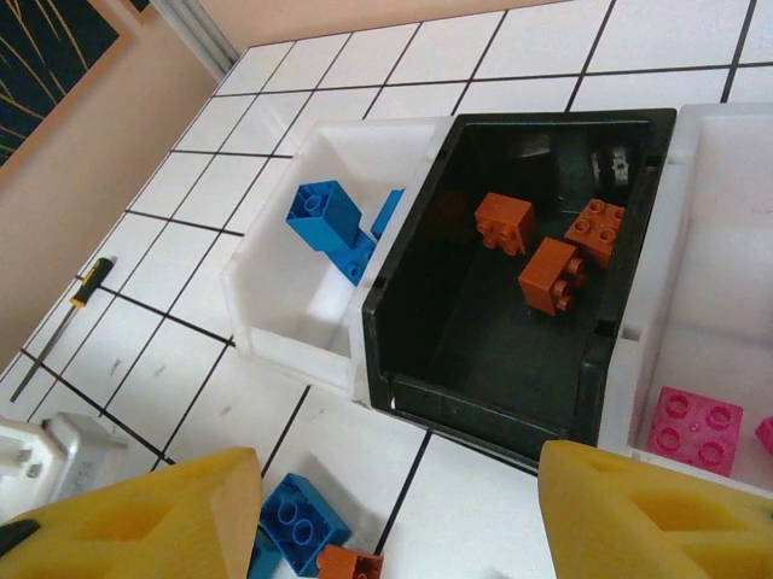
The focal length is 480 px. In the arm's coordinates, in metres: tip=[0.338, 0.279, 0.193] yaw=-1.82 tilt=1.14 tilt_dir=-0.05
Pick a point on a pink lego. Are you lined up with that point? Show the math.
Pink lego: pixel (696, 428)
Where the gripper would land if it went straight down: (552, 567)
Error right in the picture: about 0.076 m
Error up in the picture: about 0.047 m
Picture right, in the arm's axes = (cos(yaw), sin(yaw)) = (cos(-1.82), sin(-1.82)) = (-0.247, -0.969)
Picture up, in the arm's axes = (-sin(yaw), cos(yaw)) = (0.969, -0.247)
Move = error right * picture right + error up * picture up = 0.076 * (-0.247, -0.969) + 0.047 * (0.969, -0.247) = (0.027, -0.085) m
Goal = tip + move = (0.338, 0.279) + (0.027, -0.085) = (0.365, 0.194) m
Distance to move = sqrt(0.027^2 + (-0.085)^2) = 0.089 m
Lined up (within 0.02 m)? 0.089 >= 0.02, so no
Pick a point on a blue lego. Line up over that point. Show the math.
Blue lego: pixel (298, 519)
Where the gripper would land if it went straight down: (552, 567)
Error right in the picture: about -0.133 m
Error up in the picture: about 0.030 m
Picture right, in the arm's axes = (cos(yaw), sin(yaw)) = (cos(-1.82), sin(-1.82)) = (-0.247, -0.969)
Picture up, in the arm's axes = (-sin(yaw), cos(yaw)) = (0.969, -0.247)
Move = error right * picture right + error up * picture up = -0.133 * (-0.247, -0.969) + 0.030 * (0.969, -0.247) = (0.062, 0.121) m
Goal = tip + move = (0.338, 0.279) + (0.062, 0.121) = (0.400, 0.400) m
Distance to move = sqrt(0.062^2 + 0.121^2) = 0.136 m
Lined up before moving (within 0.02 m)? 0.136 >= 0.02, so no
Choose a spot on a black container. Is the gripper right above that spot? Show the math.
Black container: pixel (505, 376)
Where the gripper would land if it went straight down: (552, 567)
Error right in the picture: about -0.006 m
Error up in the picture: about 0.099 m
Picture right, in the arm's axes = (cos(yaw), sin(yaw)) = (cos(-1.82), sin(-1.82)) = (-0.247, -0.969)
Picture up, in the arm's axes = (-sin(yaw), cos(yaw)) = (0.969, -0.247)
Move = error right * picture right + error up * picture up = -0.006 * (-0.247, -0.969) + 0.099 * (0.969, -0.247) = (0.097, -0.019) m
Goal = tip + move = (0.338, 0.279) + (0.097, -0.019) = (0.435, 0.260) m
Distance to move = sqrt(0.097^2 + (-0.019)^2) = 0.099 m
Lined up (within 0.02 m)? 0.099 >= 0.02, so no
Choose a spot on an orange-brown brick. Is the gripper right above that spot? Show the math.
Orange-brown brick: pixel (551, 274)
Where the gripper would land if it went straight down: (552, 567)
Error right in the picture: about 0.034 m
Error up in the picture: about 0.137 m
Picture right, in the arm's axes = (cos(yaw), sin(yaw)) = (cos(-1.82), sin(-1.82)) = (-0.247, -0.969)
Picture up, in the arm's axes = (-sin(yaw), cos(yaw)) = (0.969, -0.247)
Move = error right * picture right + error up * picture up = 0.034 * (-0.247, -0.969) + 0.137 * (0.969, -0.247) = (0.124, -0.067) m
Goal = tip + move = (0.338, 0.279) + (0.124, -0.067) = (0.462, 0.212) m
Distance to move = sqrt(0.124^2 + (-0.067)^2) = 0.141 m
Lined up (within 0.02 m)? 0.141 >= 0.02, so no
